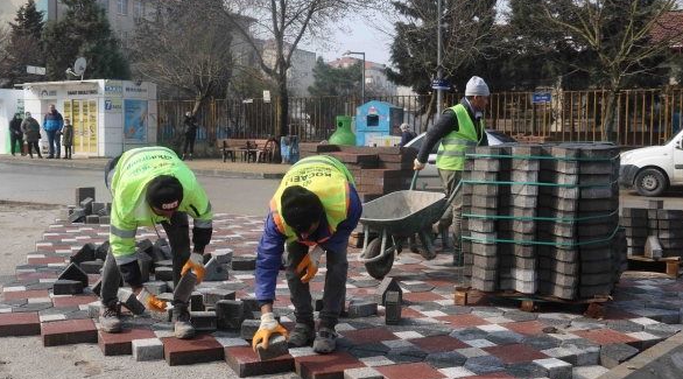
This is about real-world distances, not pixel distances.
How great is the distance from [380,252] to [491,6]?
78.3ft

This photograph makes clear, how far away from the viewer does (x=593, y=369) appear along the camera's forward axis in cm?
482

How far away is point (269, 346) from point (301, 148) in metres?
6.84

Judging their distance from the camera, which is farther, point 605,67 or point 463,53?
point 463,53

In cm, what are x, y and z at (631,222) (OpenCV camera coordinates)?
(291, 33, 763)

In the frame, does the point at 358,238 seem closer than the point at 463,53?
Yes

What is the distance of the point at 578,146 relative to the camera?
19.6 ft

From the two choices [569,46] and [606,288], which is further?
[569,46]

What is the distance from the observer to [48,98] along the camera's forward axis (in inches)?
1174

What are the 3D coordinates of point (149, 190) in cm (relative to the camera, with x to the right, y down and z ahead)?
(-119, 1, 469)

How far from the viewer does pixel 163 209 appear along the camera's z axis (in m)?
4.68

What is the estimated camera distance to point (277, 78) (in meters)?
27.6

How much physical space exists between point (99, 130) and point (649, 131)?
1911cm

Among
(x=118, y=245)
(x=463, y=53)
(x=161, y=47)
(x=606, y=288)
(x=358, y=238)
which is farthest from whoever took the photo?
(x=161, y=47)

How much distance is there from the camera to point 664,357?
15.6 ft

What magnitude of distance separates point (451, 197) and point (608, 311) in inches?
72.9

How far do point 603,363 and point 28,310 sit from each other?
4162 mm

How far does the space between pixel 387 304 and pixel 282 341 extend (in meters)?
1.25

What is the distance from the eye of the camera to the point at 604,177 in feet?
19.2

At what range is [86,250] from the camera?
7.14 metres

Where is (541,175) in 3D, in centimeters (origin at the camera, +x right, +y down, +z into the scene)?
(156, -11, 590)

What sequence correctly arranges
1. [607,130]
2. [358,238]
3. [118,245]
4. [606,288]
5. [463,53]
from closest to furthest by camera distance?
[118,245] → [606,288] → [358,238] → [607,130] → [463,53]

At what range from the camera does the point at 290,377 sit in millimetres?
4565
